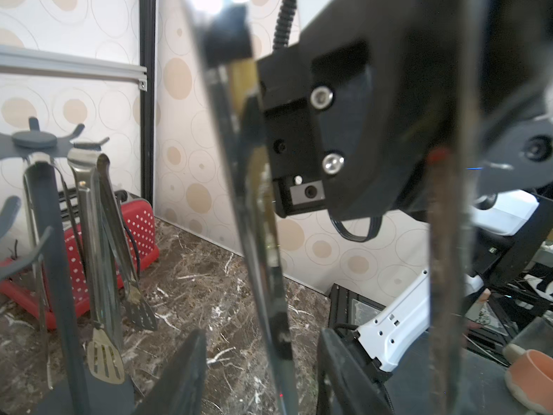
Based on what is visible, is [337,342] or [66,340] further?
[66,340]

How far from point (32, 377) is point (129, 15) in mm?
783

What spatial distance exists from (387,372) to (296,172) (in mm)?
410

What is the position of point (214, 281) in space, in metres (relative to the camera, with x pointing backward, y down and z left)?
(-0.644, 0.190, 0.173)

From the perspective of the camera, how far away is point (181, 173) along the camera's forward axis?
2.646 feet

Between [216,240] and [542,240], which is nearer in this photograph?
[542,240]

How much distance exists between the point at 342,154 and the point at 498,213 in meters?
0.337

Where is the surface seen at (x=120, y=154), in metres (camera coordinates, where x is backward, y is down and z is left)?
(-0.715, -0.157, 0.494)

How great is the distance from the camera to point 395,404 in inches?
19.36

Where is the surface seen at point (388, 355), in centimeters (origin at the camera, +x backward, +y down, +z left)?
(-38.3, 21.7, -17.4)

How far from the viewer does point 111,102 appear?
0.637 metres

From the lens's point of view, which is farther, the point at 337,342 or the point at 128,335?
the point at 128,335

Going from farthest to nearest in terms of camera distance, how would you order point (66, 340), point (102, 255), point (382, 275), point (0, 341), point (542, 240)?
point (382, 275)
point (0, 341)
point (542, 240)
point (66, 340)
point (102, 255)

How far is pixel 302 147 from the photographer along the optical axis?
0.108m

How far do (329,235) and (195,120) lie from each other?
1.725 feet

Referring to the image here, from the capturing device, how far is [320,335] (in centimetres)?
9.1

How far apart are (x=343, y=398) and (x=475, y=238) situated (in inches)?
15.49

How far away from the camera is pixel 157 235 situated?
73.7 centimetres

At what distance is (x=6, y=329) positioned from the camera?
41.0 centimetres

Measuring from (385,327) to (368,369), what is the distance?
6.8cm

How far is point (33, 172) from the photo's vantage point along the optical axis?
0.173 metres

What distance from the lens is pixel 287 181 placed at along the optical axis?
4.69 inches

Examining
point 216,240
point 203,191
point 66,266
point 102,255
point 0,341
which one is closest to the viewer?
point 102,255
